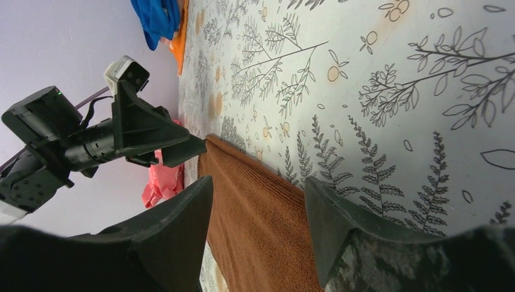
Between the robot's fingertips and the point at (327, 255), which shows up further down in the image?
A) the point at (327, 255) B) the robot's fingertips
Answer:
A)
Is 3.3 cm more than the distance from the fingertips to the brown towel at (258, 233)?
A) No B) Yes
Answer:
A)
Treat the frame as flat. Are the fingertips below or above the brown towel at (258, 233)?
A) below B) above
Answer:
B)
